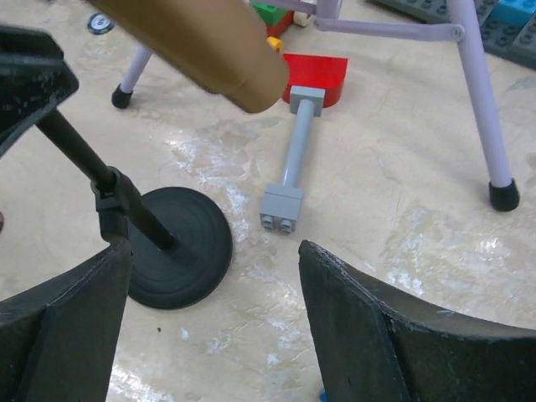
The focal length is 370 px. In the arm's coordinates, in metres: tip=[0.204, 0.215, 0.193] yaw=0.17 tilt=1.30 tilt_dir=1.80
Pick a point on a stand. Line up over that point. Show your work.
Stand: pixel (460, 33)
Going straight down, the gripper lands at: (256, 333)
Offset right in the image ≈ 0.156 m
Offset up in the image ≈ 0.164 m
Image right, in the arm's axes = (cos(yaw), sin(yaw)) = (cos(0.17), sin(0.17)) = (0.986, 0.169)
Image up, in the arm's axes = (-sin(yaw), cos(yaw)) = (-0.169, 0.986)
Move = offset right × image right + offset up × image up = 0.156 × (0.986, 0.169) + 0.164 × (-0.169, 0.986) = (0.126, 0.188) m
Target = tip + move = (0.204, 0.215) + (0.126, 0.188) = (0.330, 0.403) m
Distance to move = √(0.126² + 0.188²) = 0.226 m
Lined up already (within 0.02 m)? 0.226 ≥ 0.02, so no
